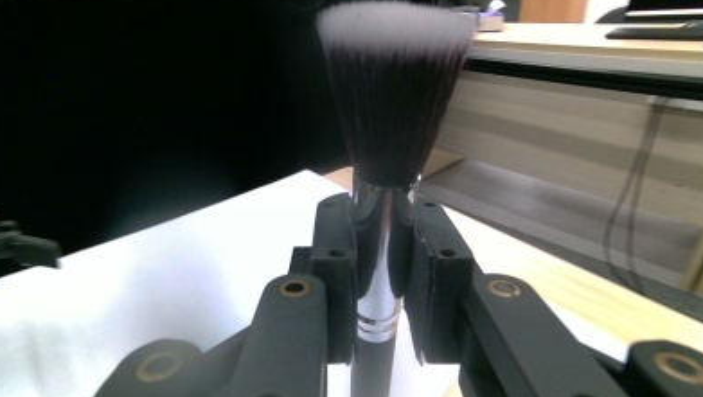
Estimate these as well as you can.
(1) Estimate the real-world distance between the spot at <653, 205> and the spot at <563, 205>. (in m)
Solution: 0.427 metres
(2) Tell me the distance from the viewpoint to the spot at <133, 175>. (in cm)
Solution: Estimated at 76.9 centimetres.
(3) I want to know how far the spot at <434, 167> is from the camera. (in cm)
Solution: Estimated at 208.6 centimetres.
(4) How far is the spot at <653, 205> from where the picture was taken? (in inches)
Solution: 49.6 inches or so.
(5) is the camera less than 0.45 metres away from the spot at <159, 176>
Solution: no
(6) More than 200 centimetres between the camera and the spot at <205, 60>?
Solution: no
